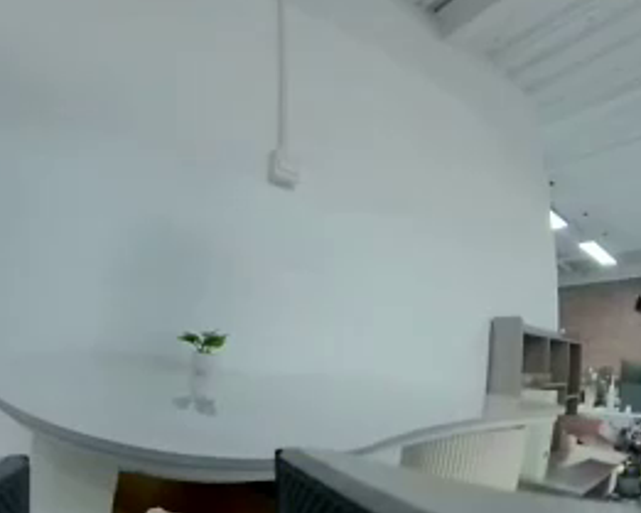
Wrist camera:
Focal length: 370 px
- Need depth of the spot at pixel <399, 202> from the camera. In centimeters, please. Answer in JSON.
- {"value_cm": 139.6}
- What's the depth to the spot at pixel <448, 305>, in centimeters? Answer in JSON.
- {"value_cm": 149.3}
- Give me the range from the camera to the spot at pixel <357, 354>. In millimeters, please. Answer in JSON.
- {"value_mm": 1164}
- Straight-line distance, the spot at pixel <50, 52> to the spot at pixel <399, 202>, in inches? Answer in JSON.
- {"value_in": 47.4}
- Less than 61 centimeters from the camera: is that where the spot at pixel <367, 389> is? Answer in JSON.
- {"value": false}
